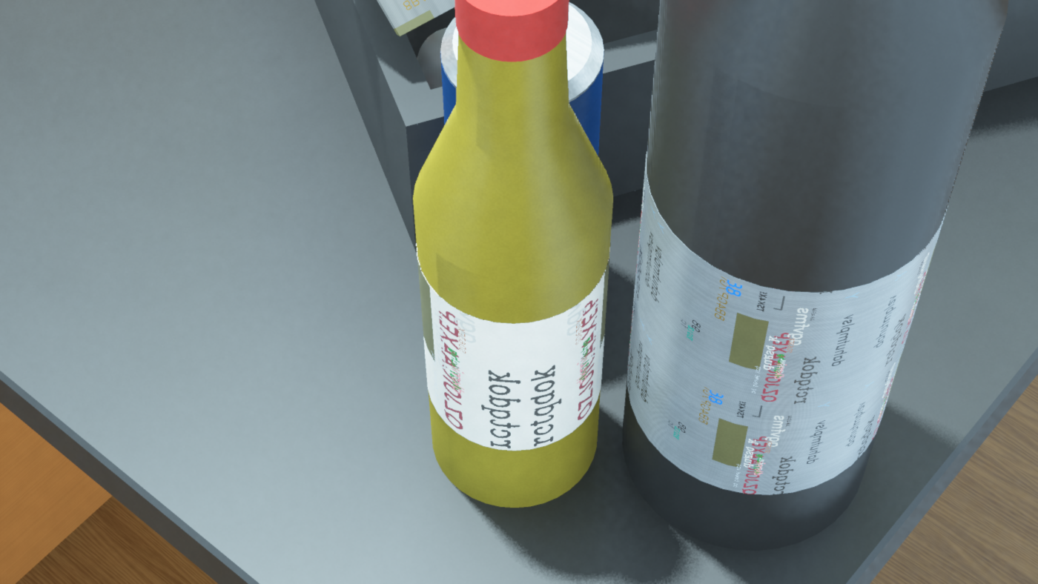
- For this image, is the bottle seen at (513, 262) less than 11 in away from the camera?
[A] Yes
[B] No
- B
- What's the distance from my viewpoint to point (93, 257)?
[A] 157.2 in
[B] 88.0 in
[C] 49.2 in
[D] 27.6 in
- D
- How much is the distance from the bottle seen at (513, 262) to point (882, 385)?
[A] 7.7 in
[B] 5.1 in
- B
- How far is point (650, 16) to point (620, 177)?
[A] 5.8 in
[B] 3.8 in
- B
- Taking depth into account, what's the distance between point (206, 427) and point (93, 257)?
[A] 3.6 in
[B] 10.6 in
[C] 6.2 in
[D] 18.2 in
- A
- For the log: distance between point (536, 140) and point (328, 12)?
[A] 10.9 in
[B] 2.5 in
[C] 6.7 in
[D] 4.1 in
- A
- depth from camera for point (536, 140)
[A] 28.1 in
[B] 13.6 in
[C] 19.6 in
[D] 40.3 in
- C
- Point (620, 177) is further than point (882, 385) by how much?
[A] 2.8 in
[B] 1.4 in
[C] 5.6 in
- C
